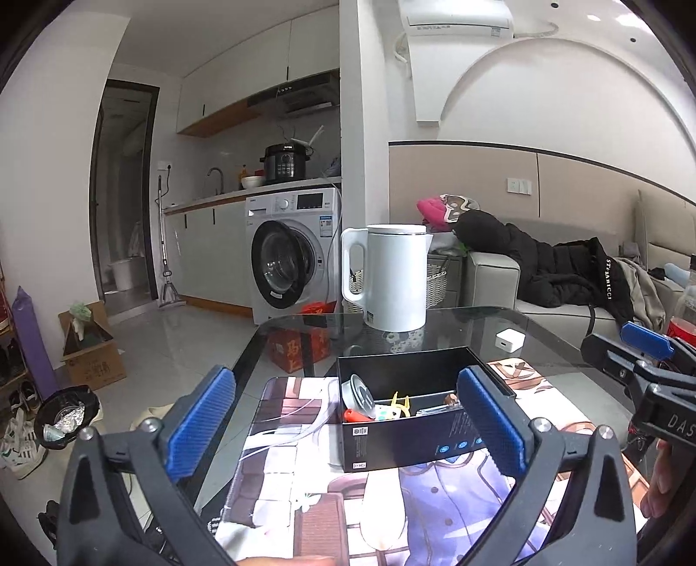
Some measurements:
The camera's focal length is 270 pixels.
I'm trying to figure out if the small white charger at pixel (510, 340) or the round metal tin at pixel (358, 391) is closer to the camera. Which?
the round metal tin
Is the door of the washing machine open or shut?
The door of the washing machine is shut.
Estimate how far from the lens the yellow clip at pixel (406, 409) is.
28.8 cm
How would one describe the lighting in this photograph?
Bright and even indoor lighting
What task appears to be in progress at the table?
Sorting small items with grippers
